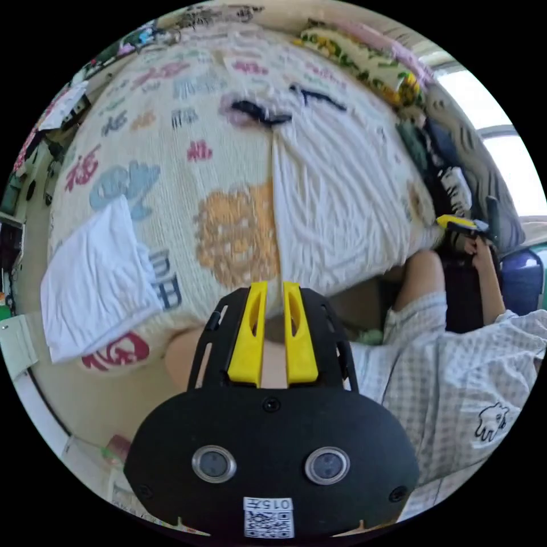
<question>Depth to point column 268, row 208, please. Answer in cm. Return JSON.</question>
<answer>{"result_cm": 22.9}</answer>
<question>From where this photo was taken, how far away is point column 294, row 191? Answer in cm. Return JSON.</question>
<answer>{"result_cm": 24.1}</answer>
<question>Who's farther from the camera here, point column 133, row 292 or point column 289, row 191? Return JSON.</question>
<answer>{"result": "point column 289, row 191"}</answer>
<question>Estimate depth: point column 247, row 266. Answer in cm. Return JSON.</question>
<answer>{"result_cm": 22.2}</answer>
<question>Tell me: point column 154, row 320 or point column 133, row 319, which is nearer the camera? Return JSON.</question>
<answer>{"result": "point column 133, row 319"}</answer>
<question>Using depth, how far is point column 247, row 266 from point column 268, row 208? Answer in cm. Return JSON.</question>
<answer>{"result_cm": 9.4}</answer>
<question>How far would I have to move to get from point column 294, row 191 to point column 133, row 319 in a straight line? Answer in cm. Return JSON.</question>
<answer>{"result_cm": 30.4}</answer>
